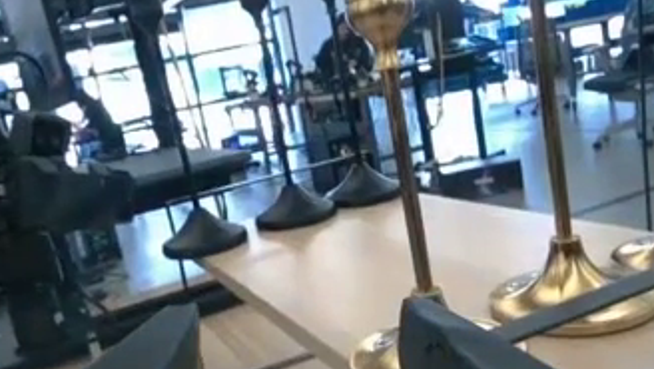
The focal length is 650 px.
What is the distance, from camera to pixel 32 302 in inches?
27.00

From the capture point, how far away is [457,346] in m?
0.087

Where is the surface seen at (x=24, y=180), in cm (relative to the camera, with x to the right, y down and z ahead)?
(-27.0, -0.4, 54.8)

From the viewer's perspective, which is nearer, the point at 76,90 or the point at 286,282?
the point at 286,282

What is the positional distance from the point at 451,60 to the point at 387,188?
178.10 inches

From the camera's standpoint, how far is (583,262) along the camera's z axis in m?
0.289

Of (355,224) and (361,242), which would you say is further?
(355,224)

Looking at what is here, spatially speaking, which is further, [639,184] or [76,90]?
[639,184]

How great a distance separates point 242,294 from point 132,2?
1.121 metres

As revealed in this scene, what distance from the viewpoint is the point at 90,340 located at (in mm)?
686

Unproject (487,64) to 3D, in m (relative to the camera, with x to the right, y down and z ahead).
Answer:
(1.208, -0.911, 5.181)

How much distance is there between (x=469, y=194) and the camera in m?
4.416

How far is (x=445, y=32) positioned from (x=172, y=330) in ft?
16.271

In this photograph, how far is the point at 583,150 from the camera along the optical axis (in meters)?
5.145

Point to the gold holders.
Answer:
(393, 92)

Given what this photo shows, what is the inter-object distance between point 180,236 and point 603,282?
0.311 meters

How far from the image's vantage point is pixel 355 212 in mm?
527

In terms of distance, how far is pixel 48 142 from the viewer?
614 millimetres
